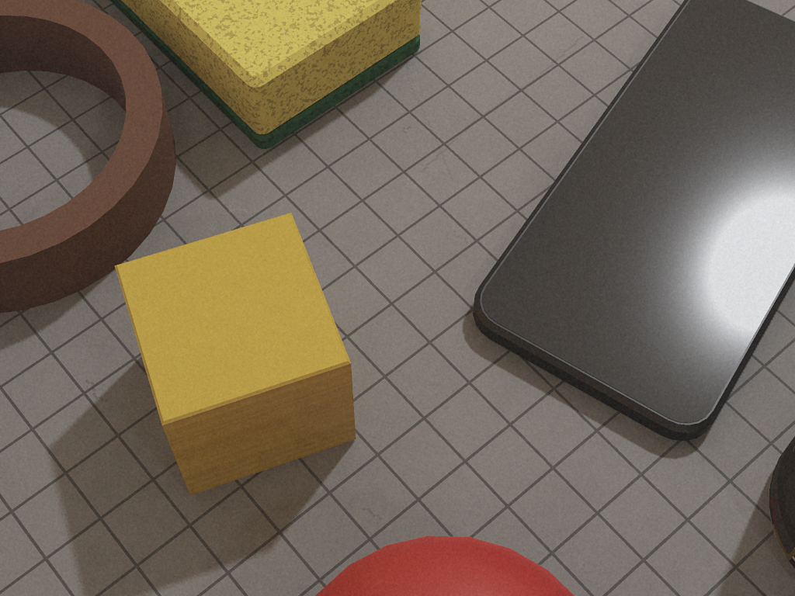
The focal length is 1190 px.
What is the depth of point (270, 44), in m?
0.332
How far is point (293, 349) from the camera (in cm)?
27.0
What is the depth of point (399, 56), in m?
0.365
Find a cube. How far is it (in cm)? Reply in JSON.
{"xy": [240, 351], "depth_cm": 26.9}
